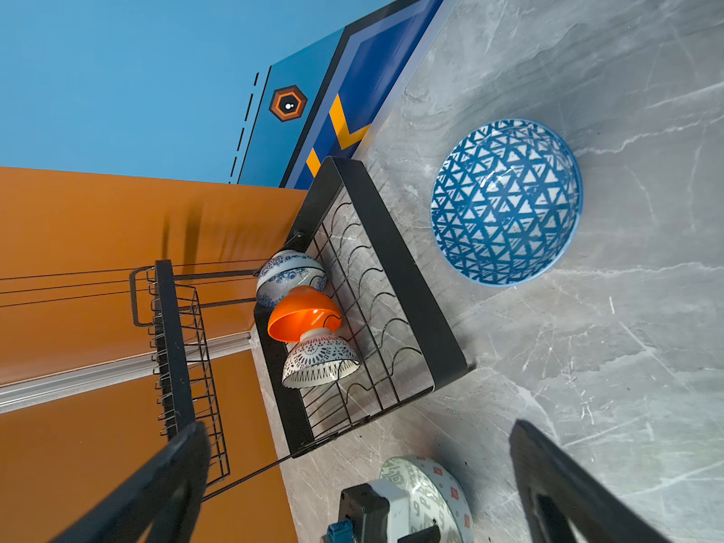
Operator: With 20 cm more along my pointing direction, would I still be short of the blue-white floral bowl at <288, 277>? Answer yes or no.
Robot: yes
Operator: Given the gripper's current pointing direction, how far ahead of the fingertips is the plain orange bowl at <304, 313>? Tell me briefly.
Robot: Estimated 33.4 cm.
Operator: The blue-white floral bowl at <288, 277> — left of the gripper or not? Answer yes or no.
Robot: yes
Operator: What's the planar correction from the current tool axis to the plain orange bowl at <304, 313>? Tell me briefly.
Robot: It's 8.0 cm to the left and 19.3 cm down.
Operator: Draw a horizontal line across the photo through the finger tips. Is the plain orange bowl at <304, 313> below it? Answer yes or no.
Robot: No.
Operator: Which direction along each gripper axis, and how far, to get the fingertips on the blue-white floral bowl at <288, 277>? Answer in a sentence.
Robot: Go 10.1 cm to the left, 13.7 cm down and 34.2 cm forward.
